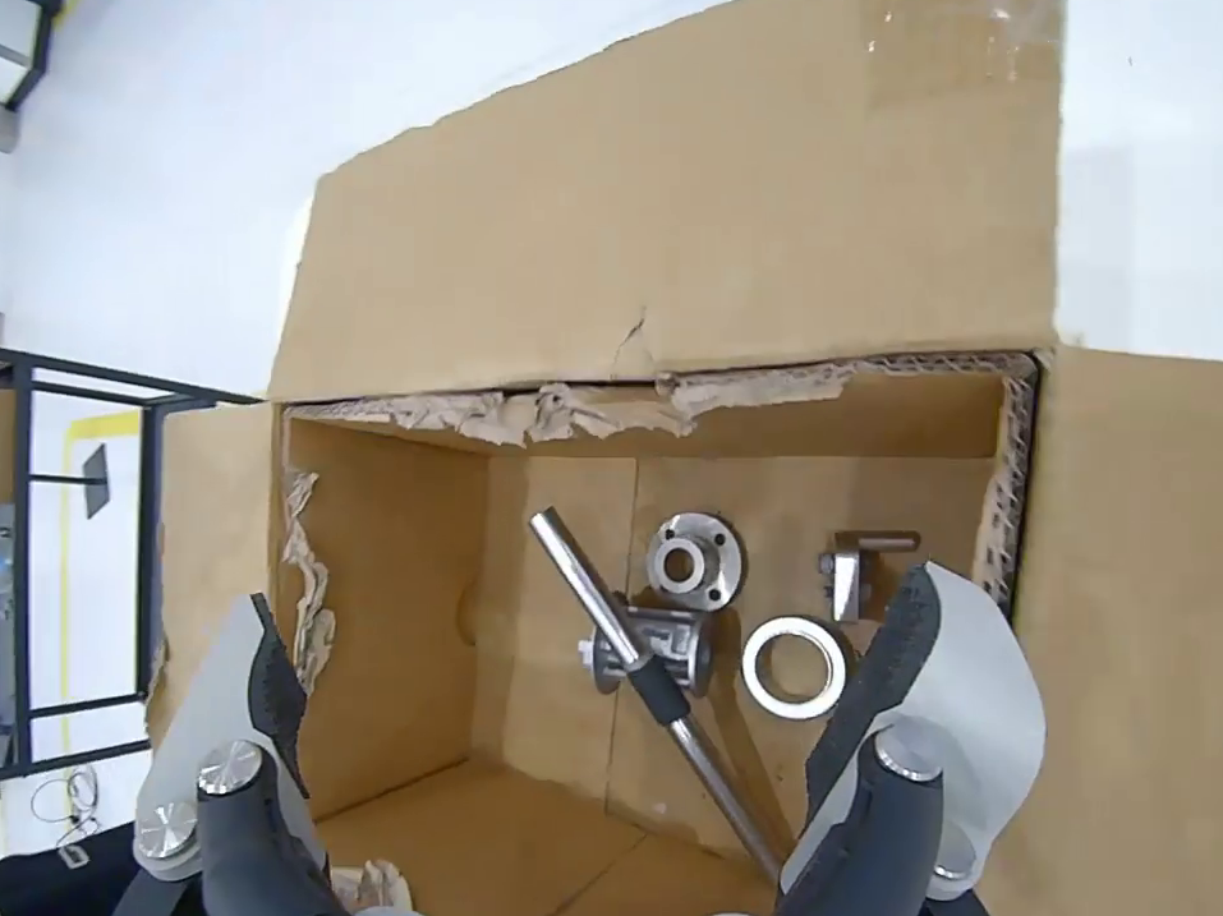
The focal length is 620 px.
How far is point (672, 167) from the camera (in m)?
0.183
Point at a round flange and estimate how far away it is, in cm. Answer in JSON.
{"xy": [695, 557], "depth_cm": 32.5}
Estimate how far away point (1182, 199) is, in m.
0.227
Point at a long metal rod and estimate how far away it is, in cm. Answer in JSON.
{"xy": [603, 608], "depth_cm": 30.3}
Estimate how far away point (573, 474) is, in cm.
38.3
